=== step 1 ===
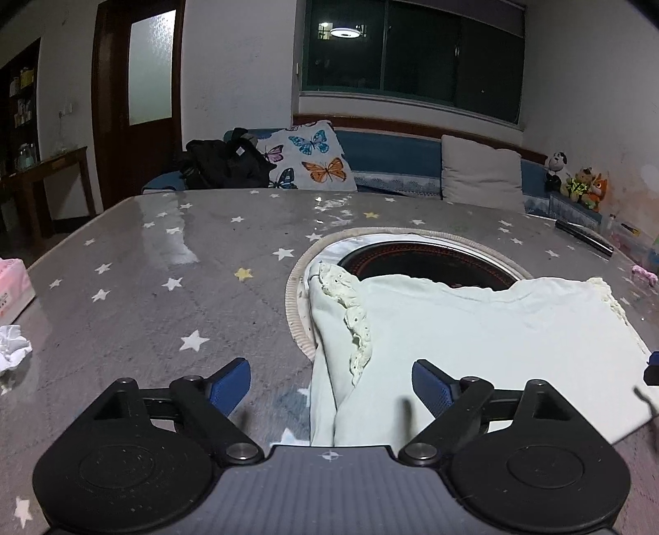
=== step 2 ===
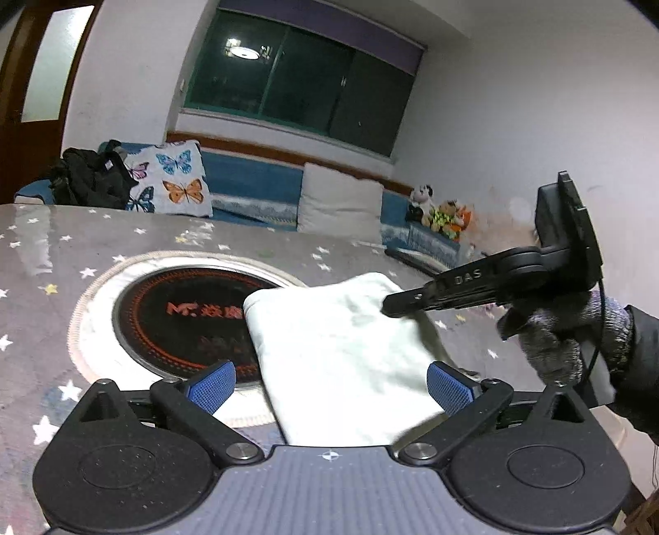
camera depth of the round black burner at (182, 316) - 30.7cm.
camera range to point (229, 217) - 175.7cm.
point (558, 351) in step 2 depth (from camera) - 17.3cm.
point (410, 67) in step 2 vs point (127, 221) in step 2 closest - Point (127, 221) in step 2.
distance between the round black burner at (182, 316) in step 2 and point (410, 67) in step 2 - 332.5cm.
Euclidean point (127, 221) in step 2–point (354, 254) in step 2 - 48.2cm.
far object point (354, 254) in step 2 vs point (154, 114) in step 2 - Point (154, 114) in step 2.
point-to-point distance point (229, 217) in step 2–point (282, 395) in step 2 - 172.5cm.
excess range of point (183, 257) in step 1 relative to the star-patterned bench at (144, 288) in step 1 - 6.1cm.
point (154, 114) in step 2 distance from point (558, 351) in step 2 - 221.1cm.
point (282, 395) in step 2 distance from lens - 22.4cm.
